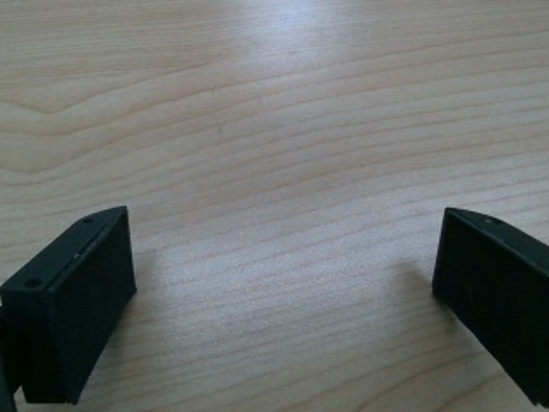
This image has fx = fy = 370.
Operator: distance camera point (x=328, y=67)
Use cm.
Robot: 14.4 cm
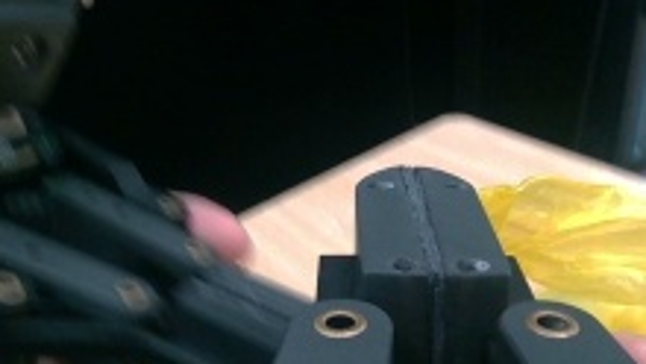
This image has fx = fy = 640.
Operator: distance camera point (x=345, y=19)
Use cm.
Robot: 141.1 cm
